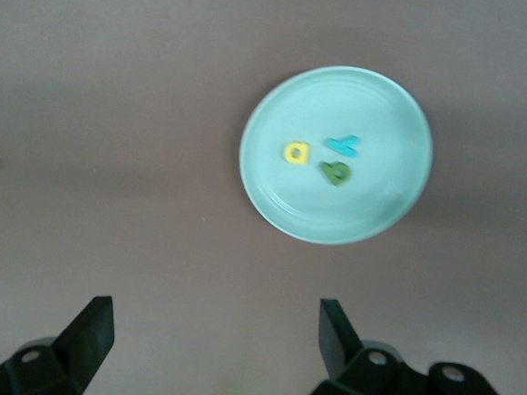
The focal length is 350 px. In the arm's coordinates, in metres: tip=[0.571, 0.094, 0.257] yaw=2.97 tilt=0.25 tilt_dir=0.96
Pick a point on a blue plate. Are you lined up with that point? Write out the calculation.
Blue plate: pixel (336, 145)
Going straight down, the gripper lands at: (254, 158)
Gap right in the image ≈ 0.089 m
Gap up in the image ≈ 0.015 m
Image right, in the arm's axes = (cos(yaw), sin(yaw)) = (cos(2.97), sin(2.97)) = (-0.985, 0.171)
Image up, in the arm's axes = (-sin(yaw), cos(yaw)) = (-0.171, -0.985)
Move = gap right × image right + gap up × image up = 0.089 × (-0.985, 0.171) + 0.015 × (-0.171, -0.985) = (-0.090, 0.000) m
New position = tip + move = (0.571, 0.094) + (-0.090, 0.000) = (0.481, 0.094) m
Distance to move = √((-0.090)² + 0.000²) = 0.090 m
Lined up (within 0.02 m)? 0.090 ≥ 0.02, so no
